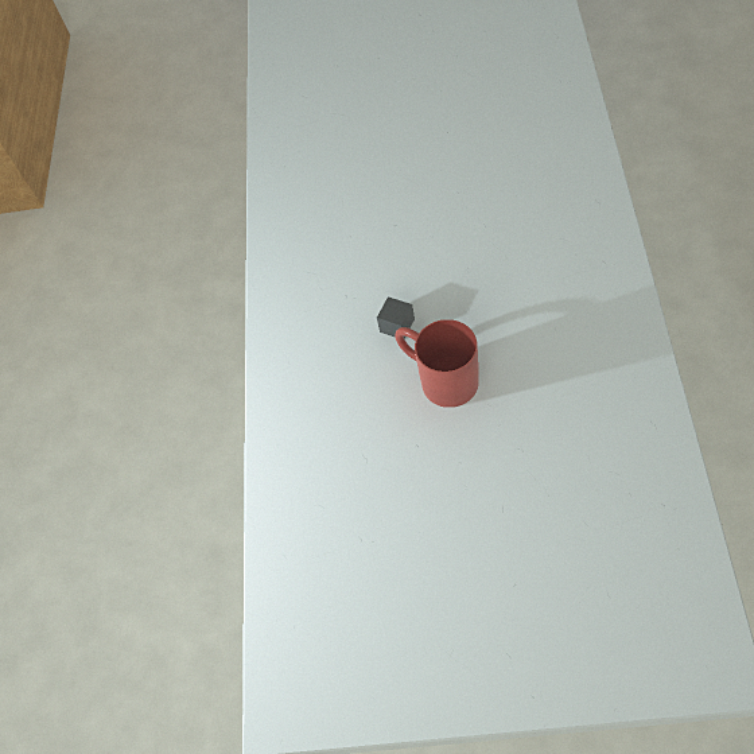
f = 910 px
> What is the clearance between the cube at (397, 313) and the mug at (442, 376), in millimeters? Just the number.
21
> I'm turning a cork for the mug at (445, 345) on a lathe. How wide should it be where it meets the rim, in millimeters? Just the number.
67
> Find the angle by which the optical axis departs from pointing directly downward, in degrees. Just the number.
31
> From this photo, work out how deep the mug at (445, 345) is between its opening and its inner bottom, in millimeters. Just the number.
77
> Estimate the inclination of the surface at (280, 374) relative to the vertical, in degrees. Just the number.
90
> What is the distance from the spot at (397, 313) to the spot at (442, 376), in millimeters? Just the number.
136
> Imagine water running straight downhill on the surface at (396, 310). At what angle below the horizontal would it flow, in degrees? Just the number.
0
